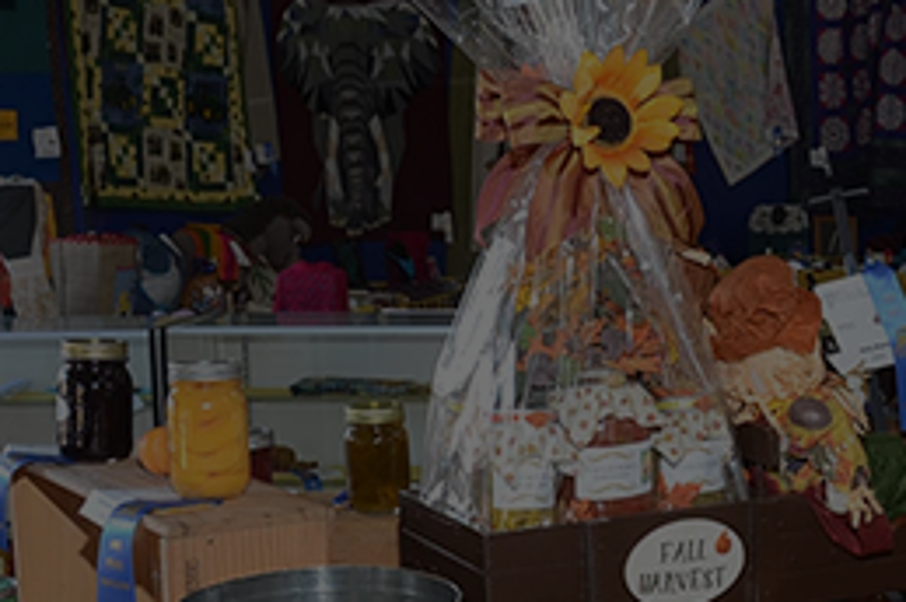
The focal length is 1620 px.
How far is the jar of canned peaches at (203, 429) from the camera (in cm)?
176.6
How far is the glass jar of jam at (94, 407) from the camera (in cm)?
198.3
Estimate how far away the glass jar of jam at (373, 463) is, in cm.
203.7
